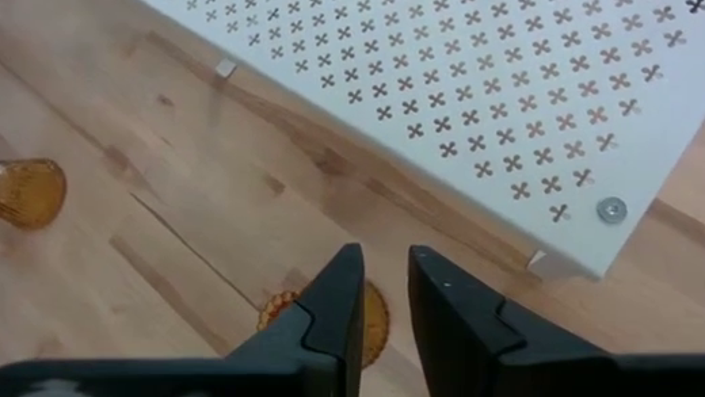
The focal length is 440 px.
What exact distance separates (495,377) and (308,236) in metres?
0.281

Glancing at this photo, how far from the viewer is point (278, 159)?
0.361 metres

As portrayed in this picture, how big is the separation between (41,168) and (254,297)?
247 millimetres

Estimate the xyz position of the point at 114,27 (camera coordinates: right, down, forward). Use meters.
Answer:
(-0.244, -0.175, 0.448)

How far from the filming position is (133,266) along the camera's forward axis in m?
0.375

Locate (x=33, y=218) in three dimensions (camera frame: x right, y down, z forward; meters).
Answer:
(-0.293, 0.019, 0.403)

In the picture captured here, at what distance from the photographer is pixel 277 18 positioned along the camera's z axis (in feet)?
0.716

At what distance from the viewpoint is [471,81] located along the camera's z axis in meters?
0.183

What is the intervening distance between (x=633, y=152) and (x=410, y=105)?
86 millimetres

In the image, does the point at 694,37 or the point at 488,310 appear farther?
the point at 694,37

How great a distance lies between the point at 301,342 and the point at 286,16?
0.628 feet

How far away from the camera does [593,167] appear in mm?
163

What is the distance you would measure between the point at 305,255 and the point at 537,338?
0.279 meters

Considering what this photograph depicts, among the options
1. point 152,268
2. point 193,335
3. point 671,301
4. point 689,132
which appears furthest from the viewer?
point 152,268

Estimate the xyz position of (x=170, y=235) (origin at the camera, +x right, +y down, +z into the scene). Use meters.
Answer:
(-0.154, 0.031, 0.372)

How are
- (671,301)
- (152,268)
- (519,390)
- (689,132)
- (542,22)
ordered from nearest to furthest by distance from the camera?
1. (519,390)
2. (689,132)
3. (542,22)
4. (671,301)
5. (152,268)

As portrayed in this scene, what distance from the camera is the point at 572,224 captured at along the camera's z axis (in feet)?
0.526

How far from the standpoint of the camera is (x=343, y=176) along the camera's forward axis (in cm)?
34.2

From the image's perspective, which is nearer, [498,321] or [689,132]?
[498,321]

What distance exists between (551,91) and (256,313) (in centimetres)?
25.5

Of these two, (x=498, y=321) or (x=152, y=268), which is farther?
(x=152, y=268)

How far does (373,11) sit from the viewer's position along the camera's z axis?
0.205m

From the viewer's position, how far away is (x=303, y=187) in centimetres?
34.9
